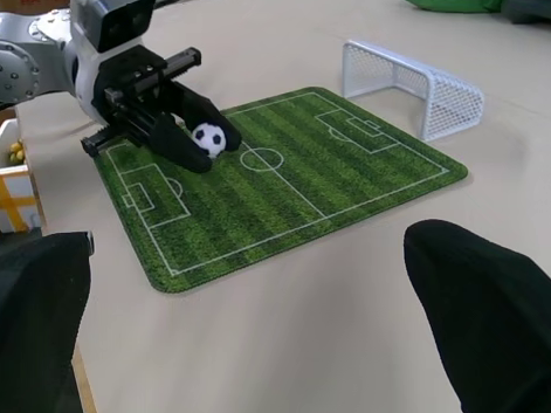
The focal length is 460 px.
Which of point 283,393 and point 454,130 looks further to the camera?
point 454,130

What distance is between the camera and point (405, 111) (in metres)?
0.42

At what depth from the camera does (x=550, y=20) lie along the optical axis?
23.72 inches

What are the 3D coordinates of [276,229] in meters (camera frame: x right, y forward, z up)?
(0.000, 0.287, -0.014)

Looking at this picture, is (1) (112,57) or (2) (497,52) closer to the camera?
(1) (112,57)

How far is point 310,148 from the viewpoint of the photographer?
0.37 m

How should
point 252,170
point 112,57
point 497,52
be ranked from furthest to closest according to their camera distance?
point 497,52, point 252,170, point 112,57

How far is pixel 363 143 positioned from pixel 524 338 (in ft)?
1.02

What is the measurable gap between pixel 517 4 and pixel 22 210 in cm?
143.6

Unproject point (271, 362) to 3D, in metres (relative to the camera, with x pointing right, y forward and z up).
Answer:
(-0.002, 0.213, -0.071)

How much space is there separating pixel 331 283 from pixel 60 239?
0.622 feet

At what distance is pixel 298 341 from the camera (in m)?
0.22

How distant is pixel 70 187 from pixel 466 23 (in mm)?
533

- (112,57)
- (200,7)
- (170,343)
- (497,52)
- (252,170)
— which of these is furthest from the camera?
(200,7)

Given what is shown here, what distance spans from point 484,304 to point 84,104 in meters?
0.31

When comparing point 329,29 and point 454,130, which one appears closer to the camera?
point 454,130

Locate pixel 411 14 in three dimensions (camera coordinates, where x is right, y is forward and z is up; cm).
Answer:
(18.8, 66.6, 26.9)

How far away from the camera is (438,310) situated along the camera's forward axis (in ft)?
0.30

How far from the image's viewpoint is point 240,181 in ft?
1.09

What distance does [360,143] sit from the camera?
371 mm

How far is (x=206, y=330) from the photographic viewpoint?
228mm

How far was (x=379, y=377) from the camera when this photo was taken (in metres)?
0.21

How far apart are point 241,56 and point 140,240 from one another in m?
0.34
